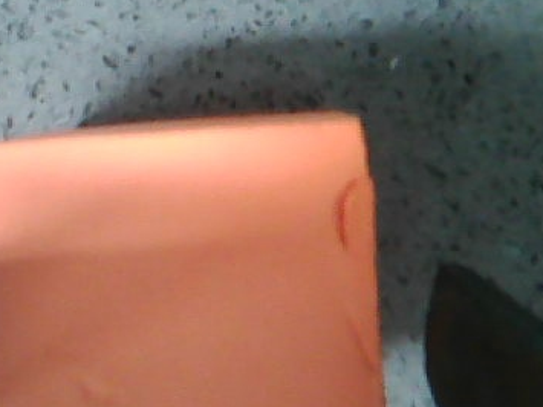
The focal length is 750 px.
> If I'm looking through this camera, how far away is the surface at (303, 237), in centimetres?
12cm.
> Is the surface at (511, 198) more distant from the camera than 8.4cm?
Yes.
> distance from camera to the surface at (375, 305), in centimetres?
12cm.
